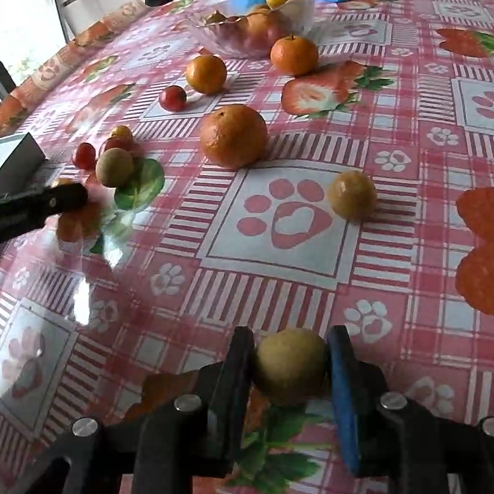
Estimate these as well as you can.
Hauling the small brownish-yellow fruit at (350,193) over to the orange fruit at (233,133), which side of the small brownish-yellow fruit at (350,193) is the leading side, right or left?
left
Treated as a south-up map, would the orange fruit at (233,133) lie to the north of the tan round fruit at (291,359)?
no
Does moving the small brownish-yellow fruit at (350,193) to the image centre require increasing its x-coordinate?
no
